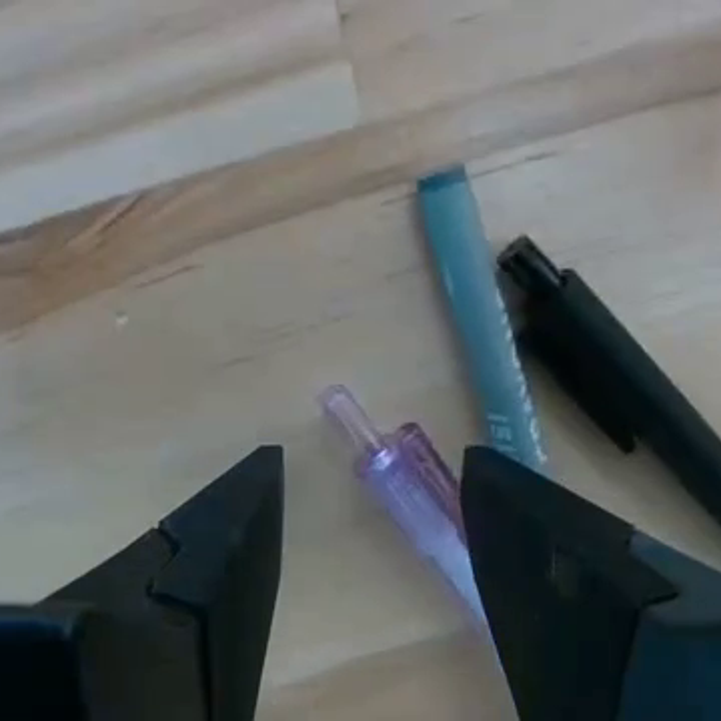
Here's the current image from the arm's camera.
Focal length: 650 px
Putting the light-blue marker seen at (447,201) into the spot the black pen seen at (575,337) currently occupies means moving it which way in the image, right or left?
Right
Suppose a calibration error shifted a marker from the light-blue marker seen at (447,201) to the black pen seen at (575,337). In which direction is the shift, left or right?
Right
